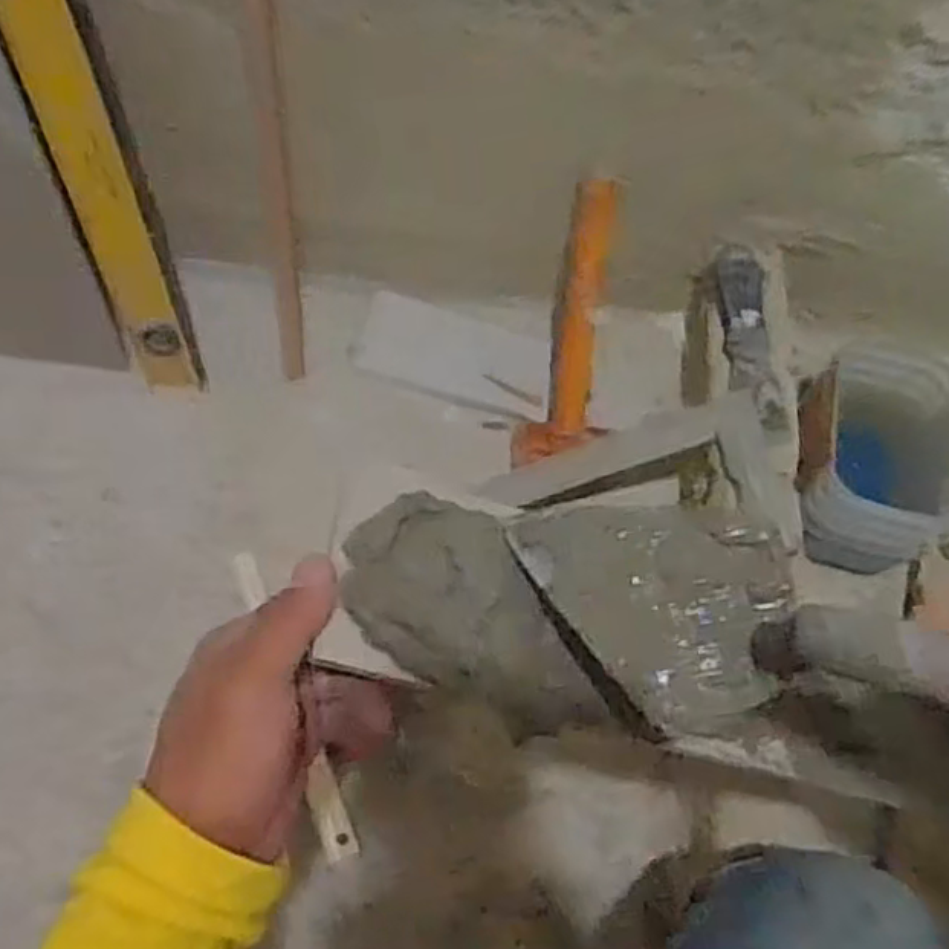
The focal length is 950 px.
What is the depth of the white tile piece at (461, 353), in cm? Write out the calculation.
Opposite edges: (360, 327), (546, 389)
Actual size: about 20.5 cm
Size in pixels = sqrt((546 - 360)^2 + (389 - 327)^2) = 196 px
Depth = focal length * actual size / size in pixels = 950 * 20.5 / 196 = 99.4 cm
